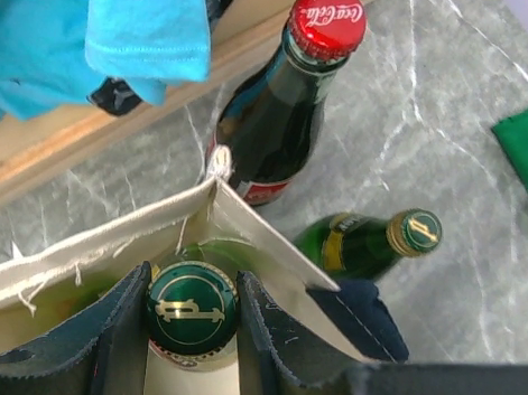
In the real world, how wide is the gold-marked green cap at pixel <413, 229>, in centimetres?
Something like 2.9 centimetres.
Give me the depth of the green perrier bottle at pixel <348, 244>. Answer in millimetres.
Approximately 301 millimetres.
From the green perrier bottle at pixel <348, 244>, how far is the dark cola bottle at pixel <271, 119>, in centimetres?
My estimate is 12.7 centimetres.
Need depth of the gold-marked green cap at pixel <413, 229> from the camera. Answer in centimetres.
I'd say 24.5 centimetres.
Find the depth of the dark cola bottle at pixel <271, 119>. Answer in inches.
The camera is 8.3 inches from the dark cola bottle at pixel <271, 119>.
